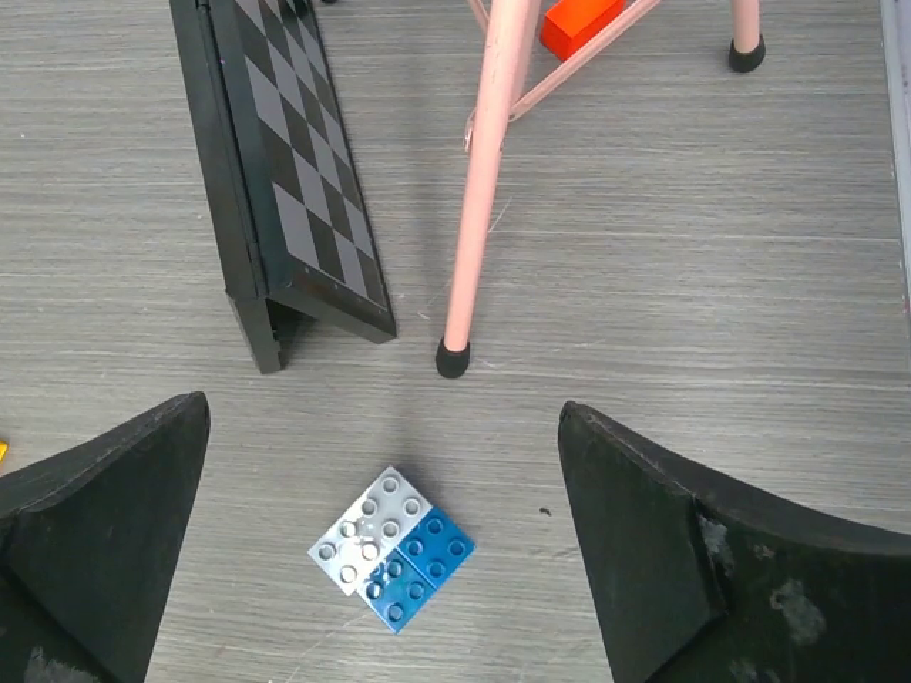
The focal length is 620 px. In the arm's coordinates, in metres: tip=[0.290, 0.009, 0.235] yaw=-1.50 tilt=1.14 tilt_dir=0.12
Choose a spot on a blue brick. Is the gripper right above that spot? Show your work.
Blue brick: at (434, 548)
Going straight down, the gripper lands at: (424, 465)
Gap right in the picture ≈ 0.006 m
Gap up in the picture ≈ -0.046 m
Picture right, in the arm's axes = (cos(yaw), sin(yaw)) = (cos(-1.50), sin(-1.50)) = (0.071, -0.997)
Picture up, in the arm's axes = (-sin(yaw), cos(yaw)) = (0.997, 0.071)
Move = gap right * picture right + gap up * picture up = 0.006 * (0.071, -0.997) + (-0.046) * (0.997, 0.071) = (-0.045, -0.009) m
Target = tip + move = (0.290, 0.009) + (-0.045, -0.009) = (0.245, 0.000) m
Distance to move = sqrt((-0.045)^2 + (-0.009)^2) = 0.046 m
Lined up (within 0.02 m)? 0.046 >= 0.02, so no
